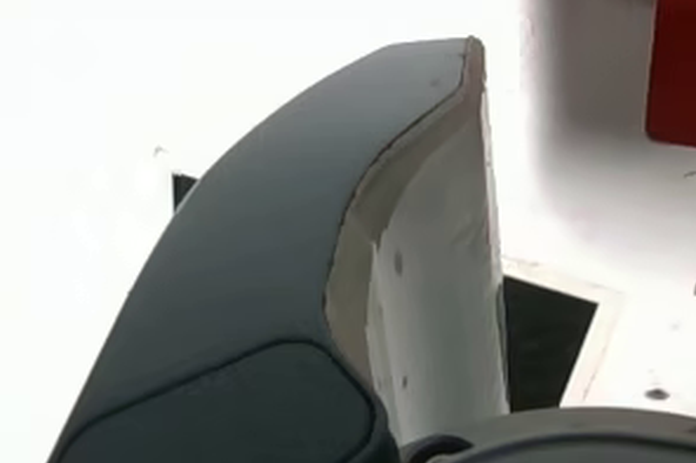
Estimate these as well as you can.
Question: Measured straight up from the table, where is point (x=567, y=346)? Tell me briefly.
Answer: It's 0.0 centimeters up.

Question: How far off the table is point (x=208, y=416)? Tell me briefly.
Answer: Its height is 11.4 centimeters.

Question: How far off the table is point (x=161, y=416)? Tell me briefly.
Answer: It's 11.5 centimeters up.

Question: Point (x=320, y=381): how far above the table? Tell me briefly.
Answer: It's 11.0 centimeters up.

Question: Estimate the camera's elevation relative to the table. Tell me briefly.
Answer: It's 15.2 centimeters up.

